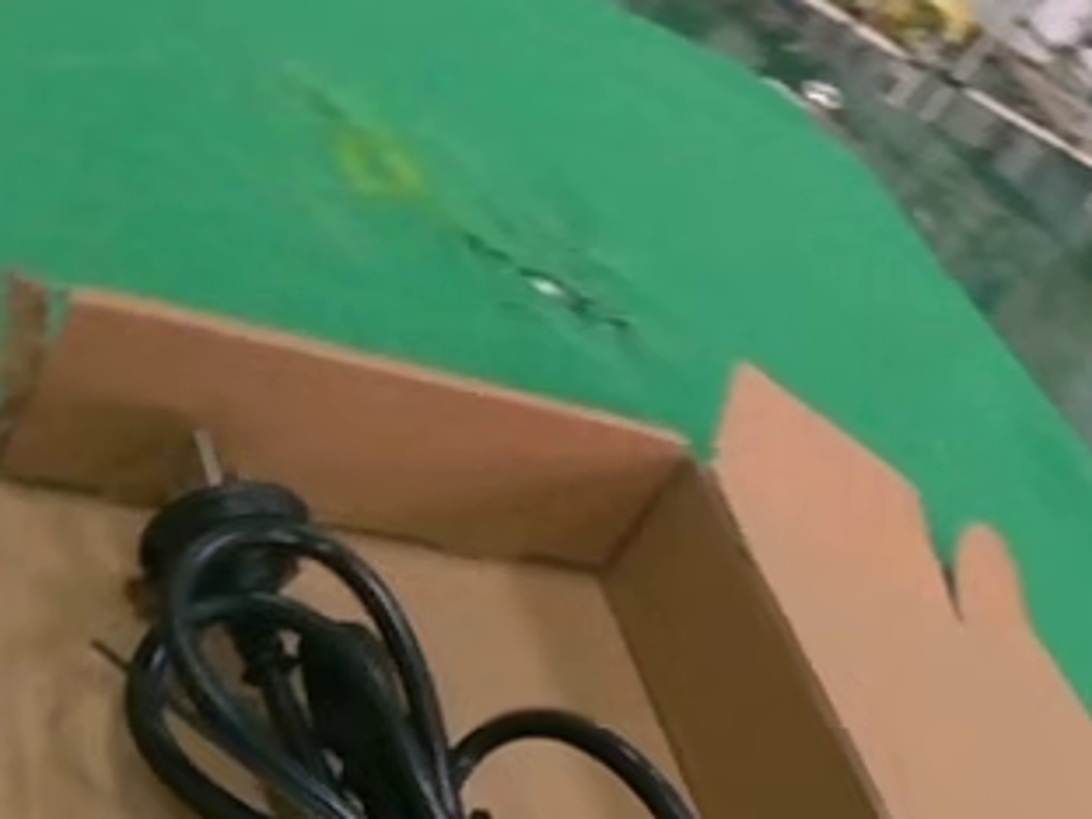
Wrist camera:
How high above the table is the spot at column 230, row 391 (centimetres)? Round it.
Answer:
~4 cm
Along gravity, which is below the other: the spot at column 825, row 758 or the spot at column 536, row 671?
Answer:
The spot at column 536, row 671
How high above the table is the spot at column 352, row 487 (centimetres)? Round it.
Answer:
~2 cm
